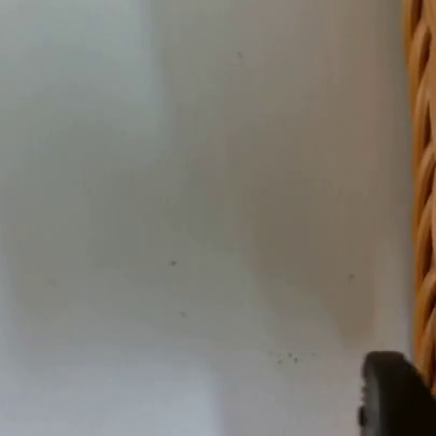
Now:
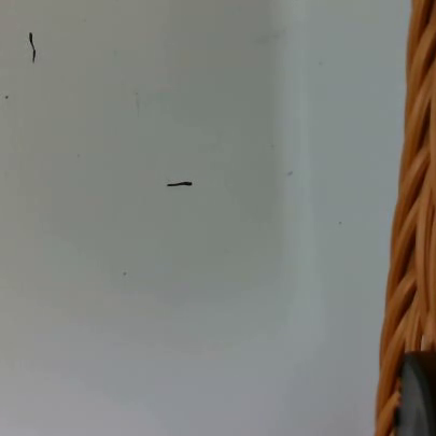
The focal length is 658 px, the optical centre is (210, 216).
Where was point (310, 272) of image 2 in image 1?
out of view
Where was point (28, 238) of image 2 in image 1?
out of view
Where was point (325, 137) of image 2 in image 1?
out of view
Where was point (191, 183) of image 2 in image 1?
out of view
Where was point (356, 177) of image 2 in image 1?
out of view
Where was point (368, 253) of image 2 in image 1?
out of view
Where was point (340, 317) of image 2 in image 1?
out of view
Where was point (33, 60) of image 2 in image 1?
out of view
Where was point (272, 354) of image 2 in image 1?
out of view
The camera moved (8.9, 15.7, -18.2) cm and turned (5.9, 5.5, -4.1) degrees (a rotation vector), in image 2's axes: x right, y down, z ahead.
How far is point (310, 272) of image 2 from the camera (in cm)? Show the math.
Same point in image 1: out of view, so can't triangulate
Estimated depth: about 39.6 cm
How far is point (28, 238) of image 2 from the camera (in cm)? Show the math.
Same point in image 1: out of view, so can't triangulate
Estimated depth: about 33.1 cm
